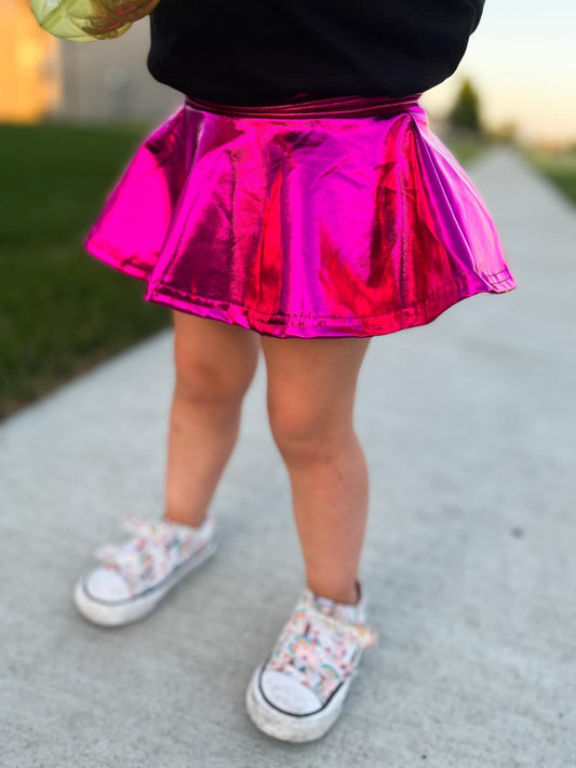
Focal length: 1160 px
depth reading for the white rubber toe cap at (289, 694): 0.879 m.
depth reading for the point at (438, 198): 0.796 m.
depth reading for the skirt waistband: 0.782 m.
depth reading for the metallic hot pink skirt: 0.785 m.
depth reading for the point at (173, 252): 0.818 m.
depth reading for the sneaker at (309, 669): 0.898 m.
